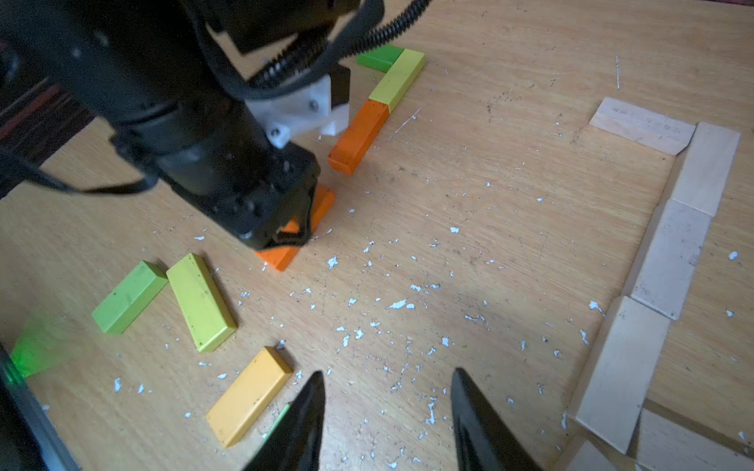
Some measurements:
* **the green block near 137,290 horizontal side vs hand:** left
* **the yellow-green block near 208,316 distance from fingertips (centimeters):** 20.3
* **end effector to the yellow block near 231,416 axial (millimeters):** 55
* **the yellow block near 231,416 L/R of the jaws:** left
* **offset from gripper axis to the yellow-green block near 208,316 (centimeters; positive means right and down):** -15.2, 7.5
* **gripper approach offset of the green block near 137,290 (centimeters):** 13.7
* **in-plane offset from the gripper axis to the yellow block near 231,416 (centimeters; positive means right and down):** -11.1, 11.2
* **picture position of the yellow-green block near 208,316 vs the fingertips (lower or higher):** higher
